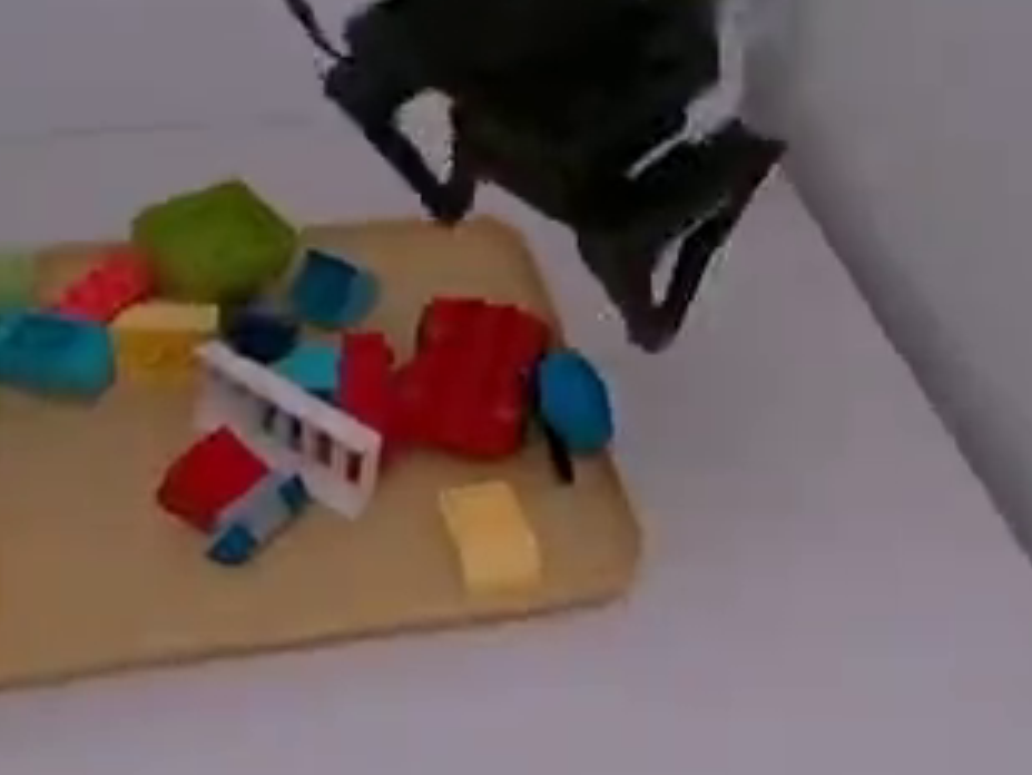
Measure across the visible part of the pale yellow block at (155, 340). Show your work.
Real size: about 4.1 cm
Opposite edges: (115, 340), (202, 340)
Apparent size = 202 - 115 = 87 px
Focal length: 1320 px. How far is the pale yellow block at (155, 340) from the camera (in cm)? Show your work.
Depth = focal length * real size / apparent size = 1320 * 4.1 / 87 = 62.2 cm
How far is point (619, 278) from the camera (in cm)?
37.2
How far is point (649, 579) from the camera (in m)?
0.548
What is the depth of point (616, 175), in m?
0.368
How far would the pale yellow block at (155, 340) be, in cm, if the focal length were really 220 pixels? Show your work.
Depth = focal length * real size / apparent size = 220 * 4.1 / 87 = 10.4 cm
